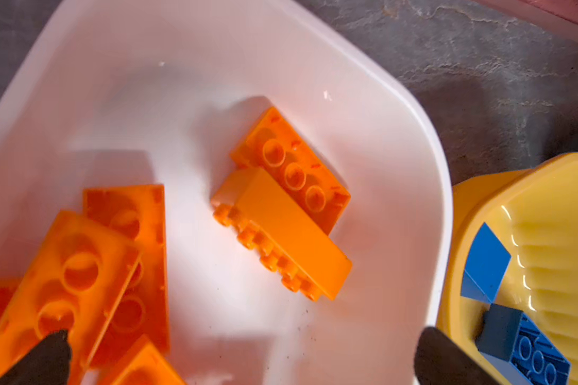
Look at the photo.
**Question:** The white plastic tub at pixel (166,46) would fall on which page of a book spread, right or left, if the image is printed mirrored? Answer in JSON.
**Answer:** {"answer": "right"}

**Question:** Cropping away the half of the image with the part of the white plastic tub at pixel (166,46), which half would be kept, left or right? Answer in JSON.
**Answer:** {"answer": "right"}

